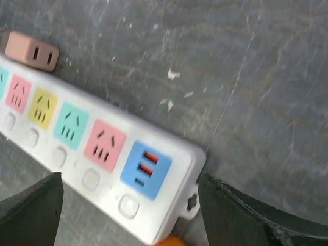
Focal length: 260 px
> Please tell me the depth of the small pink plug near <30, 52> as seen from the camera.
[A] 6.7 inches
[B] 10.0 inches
B
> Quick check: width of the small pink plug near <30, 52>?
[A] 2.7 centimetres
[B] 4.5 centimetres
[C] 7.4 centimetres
A
